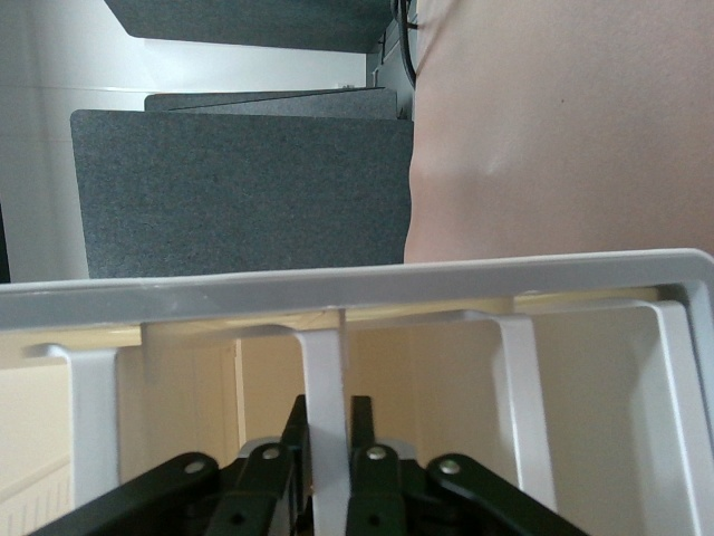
Operator: What depth does the camera see the white drawer handle seen at (324,375) at?
Robot: roughly 14.3 centimetres
Operator: Find the depth of the spot at (227,472).
Robot: roughly 11.8 centimetres
Operator: Tell me how far into the scene the spot at (444,136) sits, measured from the camera.
Robot: roughly 45.0 centimetres
